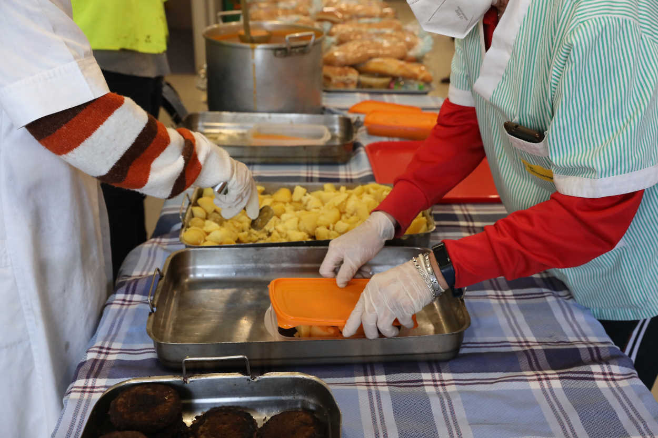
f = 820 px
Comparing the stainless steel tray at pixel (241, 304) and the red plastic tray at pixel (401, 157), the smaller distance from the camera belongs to the stainless steel tray.
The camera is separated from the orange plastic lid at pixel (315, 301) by 109.1 centimetres.
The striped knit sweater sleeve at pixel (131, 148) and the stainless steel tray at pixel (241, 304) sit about 30.3 centimetres from each other.
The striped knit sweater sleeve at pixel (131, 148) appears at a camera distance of 96.6 centimetres.
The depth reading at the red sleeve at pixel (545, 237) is 100.6 centimetres.
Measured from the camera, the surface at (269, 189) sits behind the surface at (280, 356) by 41.0 centimetres.
